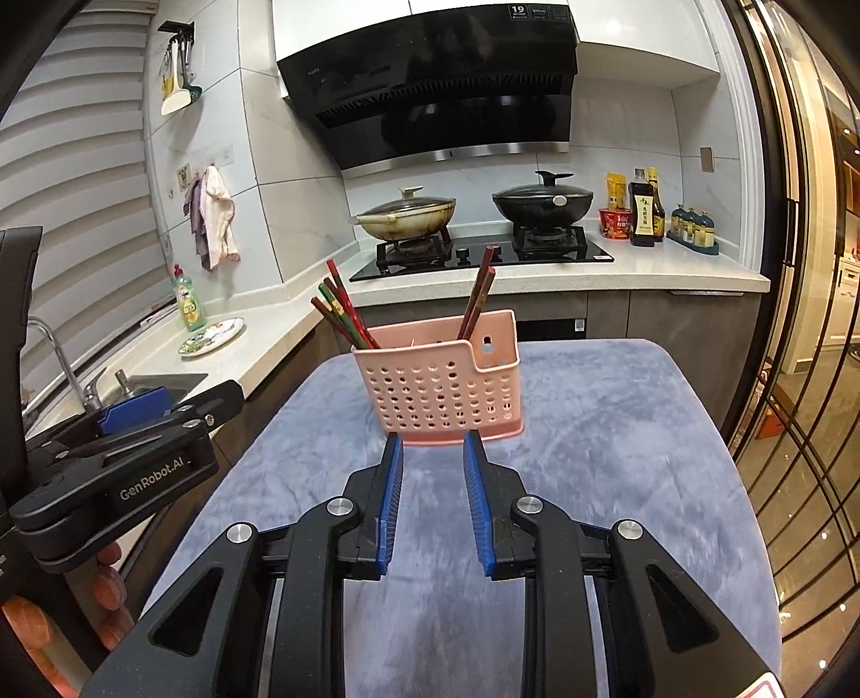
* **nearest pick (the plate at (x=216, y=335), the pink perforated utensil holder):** pink perforated utensil holder
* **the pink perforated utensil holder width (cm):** 18.0
